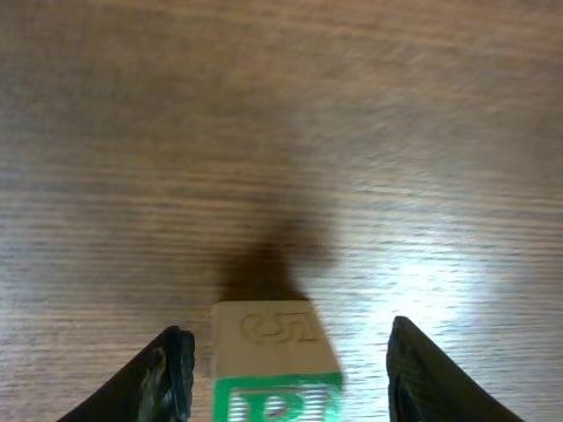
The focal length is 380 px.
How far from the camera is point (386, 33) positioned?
0.319 feet

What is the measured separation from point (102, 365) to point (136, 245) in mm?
41

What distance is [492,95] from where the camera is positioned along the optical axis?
107 mm

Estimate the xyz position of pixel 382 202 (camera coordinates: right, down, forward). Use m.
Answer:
(0.029, -0.003, 0.111)

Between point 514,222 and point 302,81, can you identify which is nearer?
point 302,81

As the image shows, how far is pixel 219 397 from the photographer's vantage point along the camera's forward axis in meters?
0.085

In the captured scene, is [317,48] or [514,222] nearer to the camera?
[317,48]

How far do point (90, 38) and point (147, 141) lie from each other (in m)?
0.026

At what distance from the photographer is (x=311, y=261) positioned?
0.371ft

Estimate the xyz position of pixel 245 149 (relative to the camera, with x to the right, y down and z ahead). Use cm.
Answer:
(-0.9, -1.6, 10.0)

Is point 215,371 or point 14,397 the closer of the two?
point 215,371

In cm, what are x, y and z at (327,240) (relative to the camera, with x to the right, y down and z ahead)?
(1.3, 0.9, 11.2)

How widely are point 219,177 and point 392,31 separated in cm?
5.8

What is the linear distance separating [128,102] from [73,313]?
0.201ft

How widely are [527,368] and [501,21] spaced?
12.0cm

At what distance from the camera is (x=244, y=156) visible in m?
0.101

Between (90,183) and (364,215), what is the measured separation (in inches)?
2.94

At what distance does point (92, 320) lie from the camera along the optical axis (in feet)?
0.355

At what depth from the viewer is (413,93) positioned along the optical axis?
10.3 cm

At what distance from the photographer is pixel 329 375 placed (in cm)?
8.9

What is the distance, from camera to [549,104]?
0.110 meters
